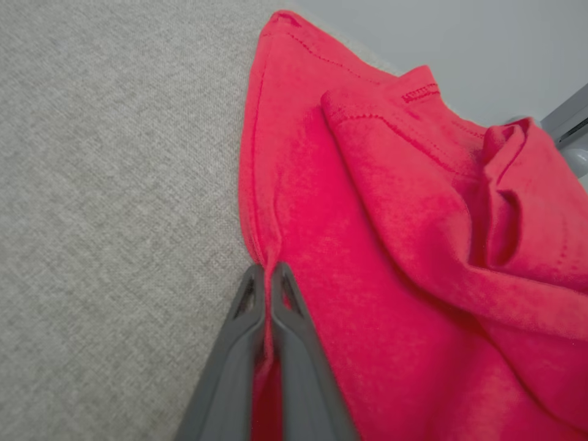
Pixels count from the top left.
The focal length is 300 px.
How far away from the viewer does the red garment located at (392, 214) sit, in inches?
4.7in

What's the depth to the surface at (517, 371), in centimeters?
10.7cm

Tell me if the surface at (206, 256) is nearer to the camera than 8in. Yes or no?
yes

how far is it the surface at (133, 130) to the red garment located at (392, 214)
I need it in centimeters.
10.7cm

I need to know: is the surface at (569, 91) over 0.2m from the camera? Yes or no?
yes

